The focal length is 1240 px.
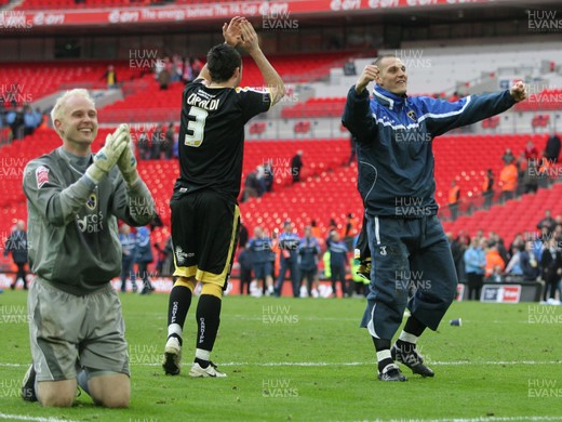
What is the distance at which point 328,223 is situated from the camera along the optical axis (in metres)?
38.9

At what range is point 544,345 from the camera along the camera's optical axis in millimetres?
13818

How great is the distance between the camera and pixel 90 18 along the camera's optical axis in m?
54.8

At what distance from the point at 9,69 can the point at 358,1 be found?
19030mm

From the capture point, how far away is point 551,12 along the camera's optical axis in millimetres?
47468

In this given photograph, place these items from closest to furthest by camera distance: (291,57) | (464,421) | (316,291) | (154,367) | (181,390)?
(464,421) → (181,390) → (154,367) → (316,291) → (291,57)

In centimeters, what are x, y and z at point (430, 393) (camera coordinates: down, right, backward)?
(127, 104, -860)

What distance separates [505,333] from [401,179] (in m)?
6.90

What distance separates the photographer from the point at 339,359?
1151 cm

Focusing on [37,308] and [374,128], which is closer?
[37,308]

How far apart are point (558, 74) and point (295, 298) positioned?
57.4 ft

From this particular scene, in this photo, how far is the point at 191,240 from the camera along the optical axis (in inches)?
388

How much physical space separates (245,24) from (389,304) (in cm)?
255

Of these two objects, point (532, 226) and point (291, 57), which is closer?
point (532, 226)

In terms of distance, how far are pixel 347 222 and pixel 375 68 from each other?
2799 cm

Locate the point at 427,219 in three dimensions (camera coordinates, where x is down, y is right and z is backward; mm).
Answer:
(65, 1166, -9829)

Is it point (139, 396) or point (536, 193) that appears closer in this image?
point (139, 396)

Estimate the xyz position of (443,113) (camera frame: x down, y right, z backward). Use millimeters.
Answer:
(-792, 1317, -9992)

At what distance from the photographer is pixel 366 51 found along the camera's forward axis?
2023 inches

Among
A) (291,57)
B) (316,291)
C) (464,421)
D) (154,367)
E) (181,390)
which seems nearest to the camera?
(464,421)

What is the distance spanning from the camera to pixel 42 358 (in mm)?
7564

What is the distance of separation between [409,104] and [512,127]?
3244 centimetres

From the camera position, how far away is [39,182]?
758 cm
